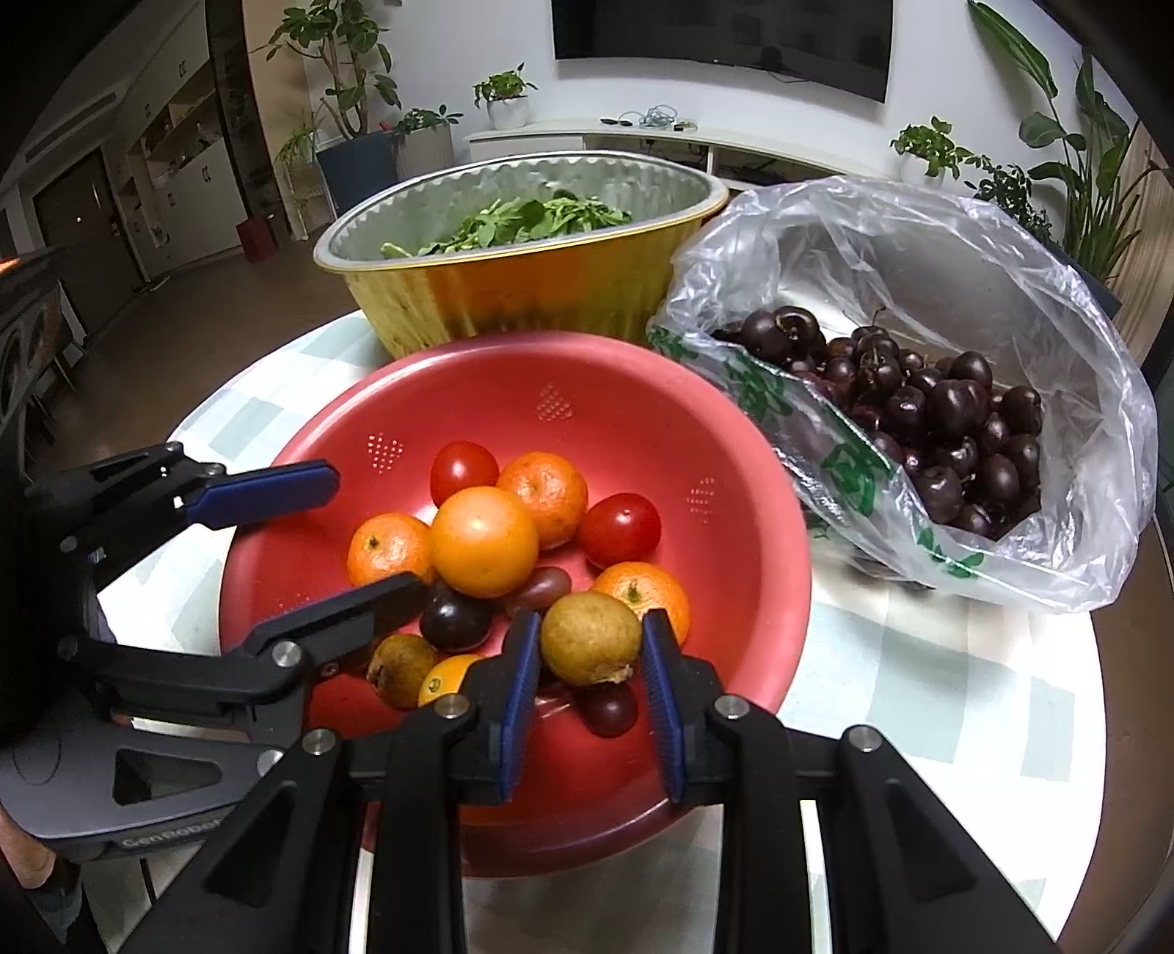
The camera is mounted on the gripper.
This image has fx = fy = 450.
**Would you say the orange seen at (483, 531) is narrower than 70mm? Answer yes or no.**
yes

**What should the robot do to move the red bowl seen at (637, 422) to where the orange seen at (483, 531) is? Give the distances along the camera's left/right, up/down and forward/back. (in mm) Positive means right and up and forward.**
[-53, -42, -41]

